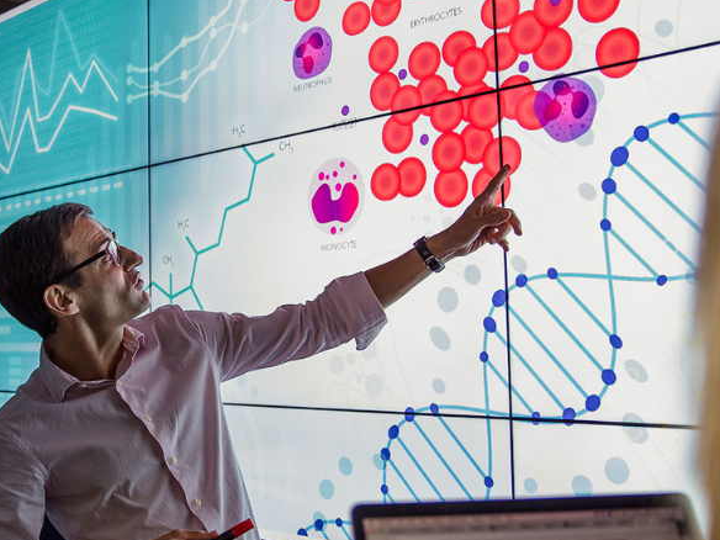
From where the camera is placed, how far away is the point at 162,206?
2584 mm

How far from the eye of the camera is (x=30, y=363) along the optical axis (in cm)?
300

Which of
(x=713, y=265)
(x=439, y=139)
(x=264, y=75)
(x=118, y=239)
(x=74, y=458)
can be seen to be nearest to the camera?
(x=713, y=265)

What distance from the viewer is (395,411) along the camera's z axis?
197 centimetres

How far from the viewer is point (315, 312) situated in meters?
1.74

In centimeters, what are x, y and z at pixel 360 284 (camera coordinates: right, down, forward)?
(0, 3, 169)

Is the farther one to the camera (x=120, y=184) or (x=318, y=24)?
(x=120, y=184)

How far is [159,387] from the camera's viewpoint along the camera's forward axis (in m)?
1.66

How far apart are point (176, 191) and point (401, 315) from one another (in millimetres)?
1013

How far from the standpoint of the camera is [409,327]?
194 centimetres

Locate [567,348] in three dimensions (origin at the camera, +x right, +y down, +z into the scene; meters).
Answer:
(0.47, 0.18, 1.65)

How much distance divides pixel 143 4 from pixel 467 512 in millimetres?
2470

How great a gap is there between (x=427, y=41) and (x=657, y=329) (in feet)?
3.08

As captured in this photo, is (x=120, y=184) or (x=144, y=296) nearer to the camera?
(x=144, y=296)

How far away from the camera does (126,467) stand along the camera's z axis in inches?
62.1

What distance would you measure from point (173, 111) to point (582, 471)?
70.2 inches

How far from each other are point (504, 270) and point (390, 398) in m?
0.49

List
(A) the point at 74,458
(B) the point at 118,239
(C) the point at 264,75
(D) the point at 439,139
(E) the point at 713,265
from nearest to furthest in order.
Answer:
(E) the point at 713,265, (A) the point at 74,458, (D) the point at 439,139, (C) the point at 264,75, (B) the point at 118,239

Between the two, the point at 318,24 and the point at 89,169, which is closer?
the point at 318,24

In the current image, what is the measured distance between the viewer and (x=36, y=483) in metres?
1.53

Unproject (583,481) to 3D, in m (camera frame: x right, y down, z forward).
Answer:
(0.50, 0.47, 1.63)

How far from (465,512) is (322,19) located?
5.80 ft

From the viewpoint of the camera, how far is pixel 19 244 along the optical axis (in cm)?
171
